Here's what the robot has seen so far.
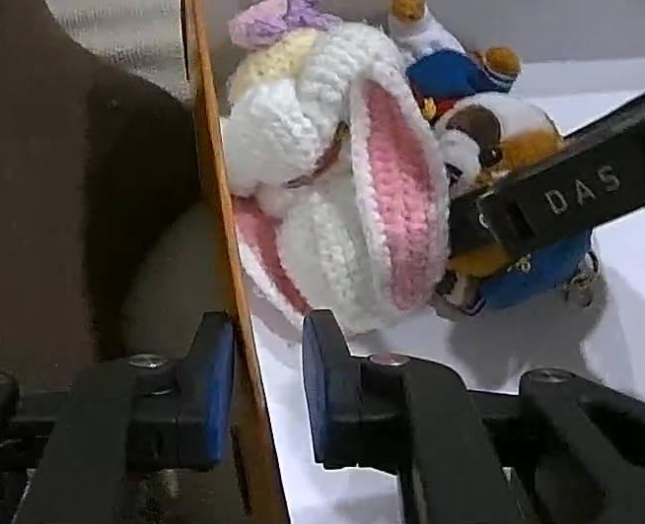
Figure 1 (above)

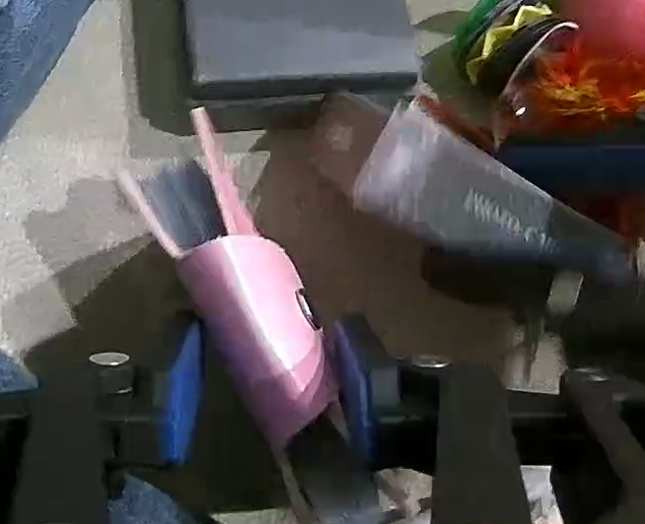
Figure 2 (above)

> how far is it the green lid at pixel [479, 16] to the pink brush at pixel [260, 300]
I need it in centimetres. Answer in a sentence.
Measured point to point, the green lid at pixel [479, 16] and the pink brush at pixel [260, 300] are 15.0 cm apart.
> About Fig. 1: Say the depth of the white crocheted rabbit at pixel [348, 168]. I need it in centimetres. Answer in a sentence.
The white crocheted rabbit at pixel [348, 168] lies at roughly 24.8 cm from the camera.
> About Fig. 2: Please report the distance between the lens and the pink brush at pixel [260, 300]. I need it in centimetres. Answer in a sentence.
The depth of the pink brush at pixel [260, 300] is 14.3 cm.
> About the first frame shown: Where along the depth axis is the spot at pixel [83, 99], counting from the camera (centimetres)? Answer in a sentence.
The spot at pixel [83, 99] is at a depth of 28.5 cm.
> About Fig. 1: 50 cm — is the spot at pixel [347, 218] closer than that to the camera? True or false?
true
